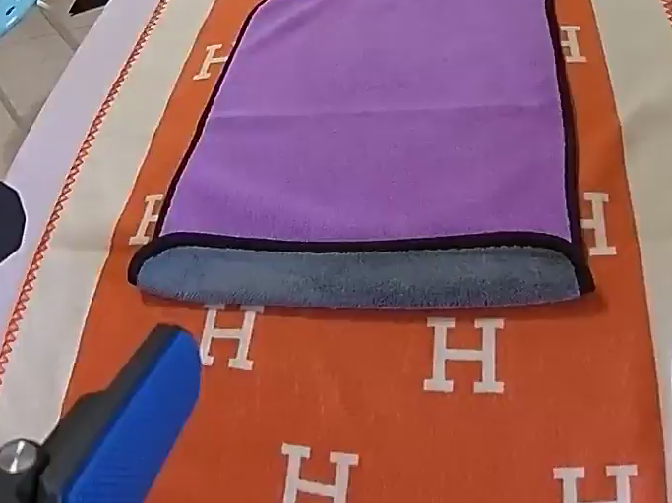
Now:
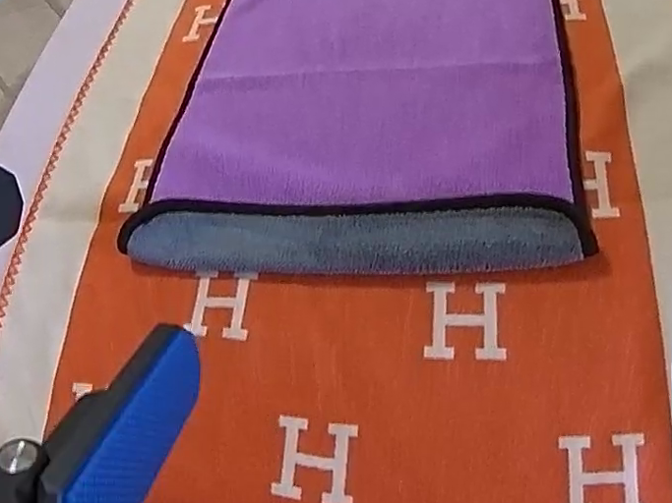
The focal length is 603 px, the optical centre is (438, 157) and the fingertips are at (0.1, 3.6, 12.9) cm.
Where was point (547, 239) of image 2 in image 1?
[544, 277]
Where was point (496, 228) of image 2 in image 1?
[496, 266]
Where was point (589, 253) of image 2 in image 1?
[586, 291]
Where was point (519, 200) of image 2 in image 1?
[518, 239]
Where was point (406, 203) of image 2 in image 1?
[410, 241]
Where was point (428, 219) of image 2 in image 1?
[430, 257]
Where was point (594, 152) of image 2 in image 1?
[592, 192]
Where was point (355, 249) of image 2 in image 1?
[359, 284]
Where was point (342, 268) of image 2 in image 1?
[346, 303]
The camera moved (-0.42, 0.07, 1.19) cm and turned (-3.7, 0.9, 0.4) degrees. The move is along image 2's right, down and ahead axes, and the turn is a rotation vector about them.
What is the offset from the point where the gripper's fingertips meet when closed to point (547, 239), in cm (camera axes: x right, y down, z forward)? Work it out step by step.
Match in image 1: (544, 277)
Lens distortion: too large to triangulate
Depth ≈ 32.7 cm
Right of the camera = (x − centre x) × depth / focal length = (547 − 438) × 32.7 / 603 = 5.9 cm
Down from the camera = (y − centre y) × depth / focal length = (239 − 157) × 32.7 / 603 = 4.4 cm
Offset = (right, down, depth) − fingertips = (5.9, 4.4, 32.7) − (0.1, 3.6, 12.9) = (5.8, 0.8, 19.8) cm
Is that point where the fingertips would close? no
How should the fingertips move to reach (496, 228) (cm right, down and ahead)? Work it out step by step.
Match in image 1: (496, 266)
Lens distortion: small
With the camera's turn undone = (496, 266) rotated by (3.7, -0.9, -0.4) degrees = (487, 226)
Shift in x = 487 − 496 = -9 px, too small to triangulate
Depth ≈ 33.7 cm
Right of the camera = (x − centre x) × depth / focal length = (496 − 438) × 33.7 / 603 = 3.2 cm
Down from the camera = (y − centre y) × depth / focal length = (228 − 157) × 33.7 / 603 = 4.0 cm
Offset = (right, down, depth) − fingertips = (3.2, 4.0, 33.7) − (0.1, 3.6, 12.9) = (3.1, 0.4, 20.8) cm
Is that point where the fingertips would close? no
